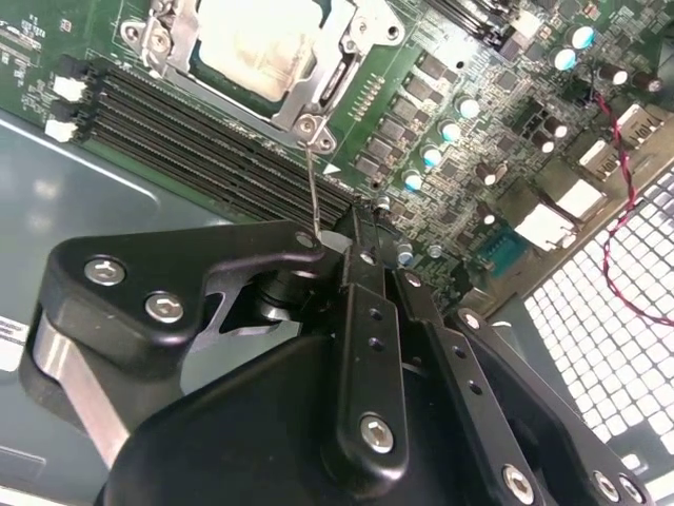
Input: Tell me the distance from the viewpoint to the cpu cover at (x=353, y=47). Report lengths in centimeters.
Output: It's about 17.2 cm away.
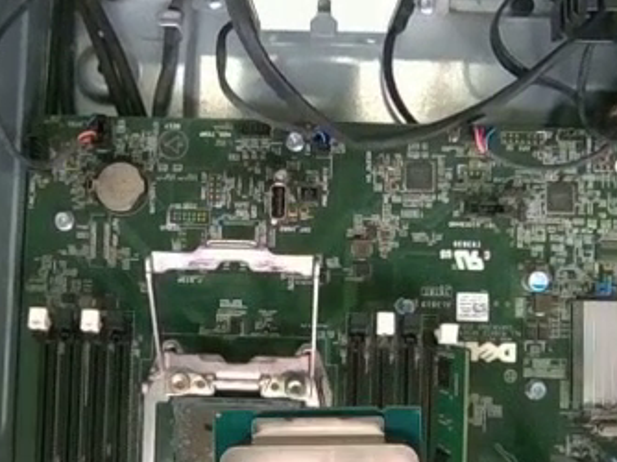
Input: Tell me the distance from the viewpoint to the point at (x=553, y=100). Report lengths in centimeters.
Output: It's about 32.0 cm away.
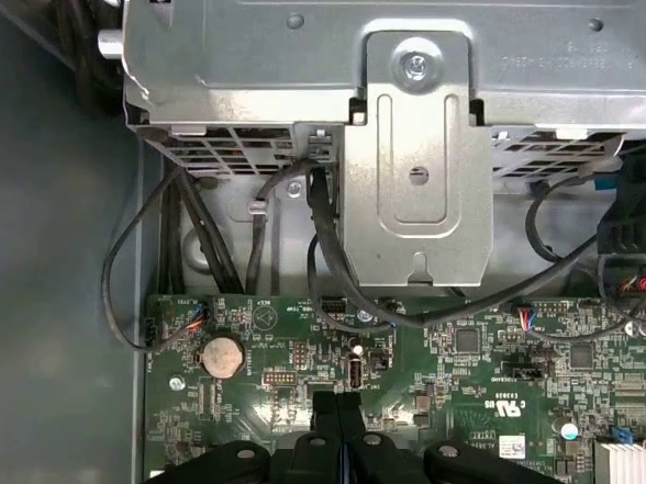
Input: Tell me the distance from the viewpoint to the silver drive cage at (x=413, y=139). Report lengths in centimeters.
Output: It's about 14.2 cm away.
